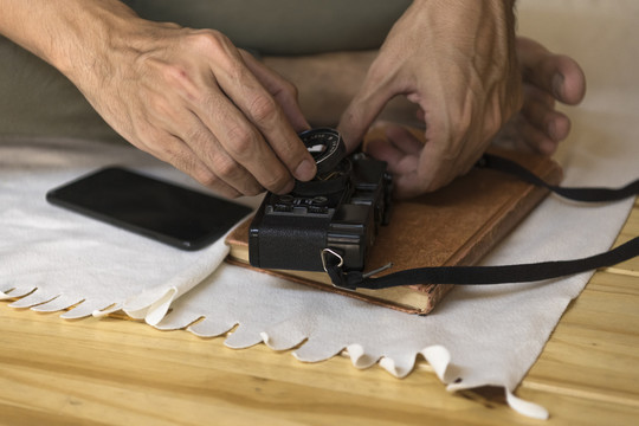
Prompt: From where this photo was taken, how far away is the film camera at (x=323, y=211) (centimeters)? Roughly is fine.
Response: 64 cm

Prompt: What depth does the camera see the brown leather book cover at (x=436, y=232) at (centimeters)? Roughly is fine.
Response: 69 cm

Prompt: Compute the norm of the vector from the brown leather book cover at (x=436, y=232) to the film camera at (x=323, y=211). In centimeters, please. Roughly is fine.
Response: 8 cm

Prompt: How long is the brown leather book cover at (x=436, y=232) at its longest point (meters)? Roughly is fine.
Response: 0.20 m

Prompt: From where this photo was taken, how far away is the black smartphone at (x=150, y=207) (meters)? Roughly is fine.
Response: 0.74 m

